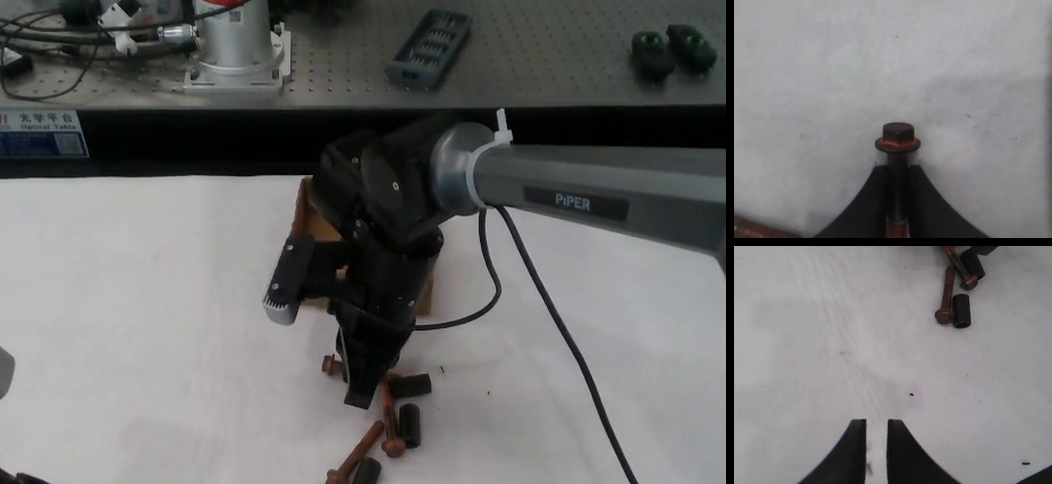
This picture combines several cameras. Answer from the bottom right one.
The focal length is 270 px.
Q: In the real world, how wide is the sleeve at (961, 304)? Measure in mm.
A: 18
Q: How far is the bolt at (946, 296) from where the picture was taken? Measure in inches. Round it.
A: 12
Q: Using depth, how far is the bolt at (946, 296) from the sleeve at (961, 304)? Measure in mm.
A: 21
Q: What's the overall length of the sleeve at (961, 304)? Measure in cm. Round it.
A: 4
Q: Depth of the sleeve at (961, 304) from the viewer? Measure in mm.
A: 307
